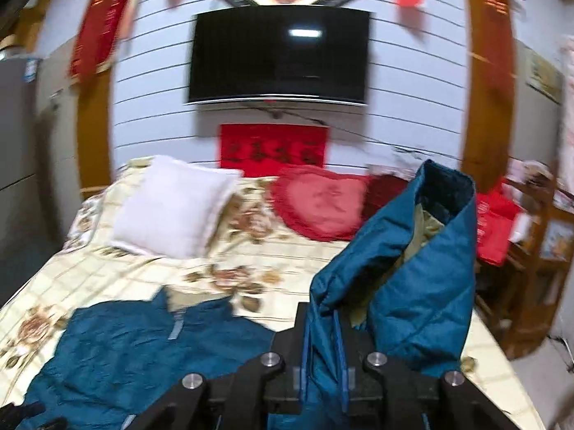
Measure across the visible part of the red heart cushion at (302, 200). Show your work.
Actual size ≈ 37.5 cm
Opposite edges: (270, 194), (360, 212)
Size in the image = √((360 − 270)² + (212 − 194)²) = 92 px
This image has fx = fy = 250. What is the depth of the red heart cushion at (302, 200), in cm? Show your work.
Depth = focal length × actual size / size in the image = 250 × 37.5 / 92 = 101.9 cm
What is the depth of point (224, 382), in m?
0.07
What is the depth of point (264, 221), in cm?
97.6
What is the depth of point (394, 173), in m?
1.06
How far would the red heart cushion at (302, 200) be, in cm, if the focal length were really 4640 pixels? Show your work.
Depth = focal length × actual size / size in the image = 4640 × 37.5 / 92 = 1891.3 cm
